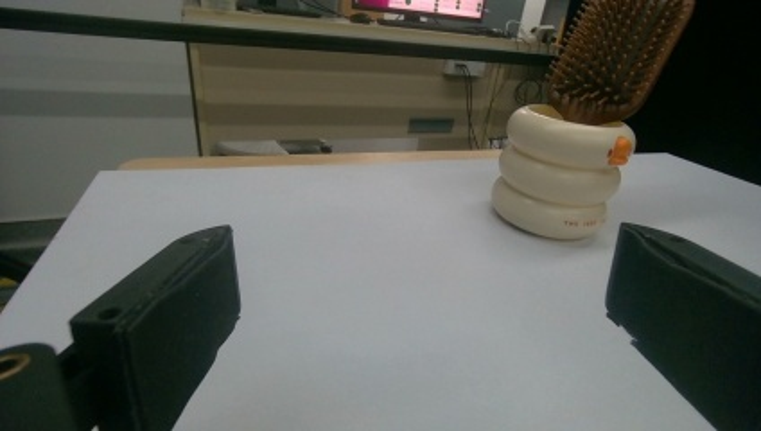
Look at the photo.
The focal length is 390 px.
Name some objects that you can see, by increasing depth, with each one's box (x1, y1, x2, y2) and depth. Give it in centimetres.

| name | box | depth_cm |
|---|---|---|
| brown wooden hairbrush | [547, 0, 695, 126] | 31.7 |
| wall power outlet | [443, 59, 486, 77] | 158.6 |

